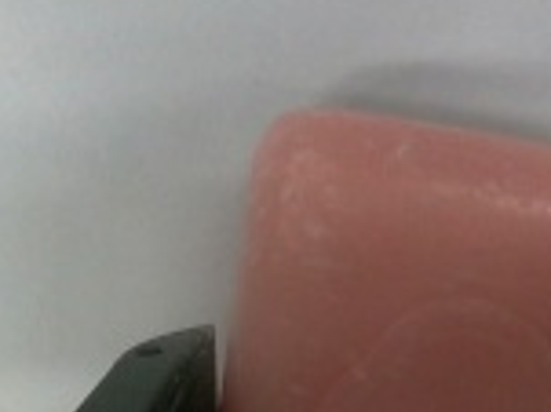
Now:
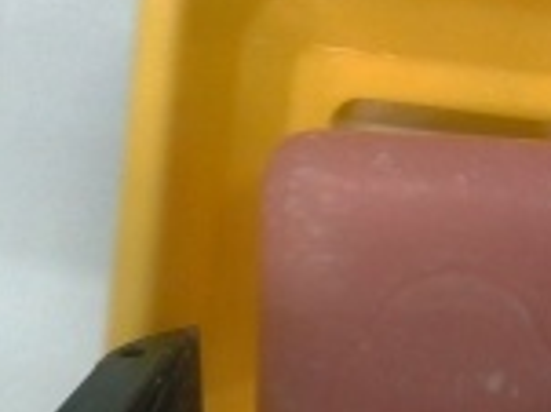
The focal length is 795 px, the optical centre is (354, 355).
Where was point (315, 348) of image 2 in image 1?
moved
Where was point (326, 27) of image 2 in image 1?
out of view
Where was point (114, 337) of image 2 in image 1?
moved
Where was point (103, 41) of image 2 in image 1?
out of view
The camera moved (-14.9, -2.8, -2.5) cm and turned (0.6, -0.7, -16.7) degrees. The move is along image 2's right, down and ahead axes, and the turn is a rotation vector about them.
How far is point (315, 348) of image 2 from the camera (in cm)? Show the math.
In image 1: it moved, so can't triangulate
Depth ~ 10.2 cm
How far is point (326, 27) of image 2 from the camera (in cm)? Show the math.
In image 1: out of view, so can't triangulate
Depth ~ 12.1 cm
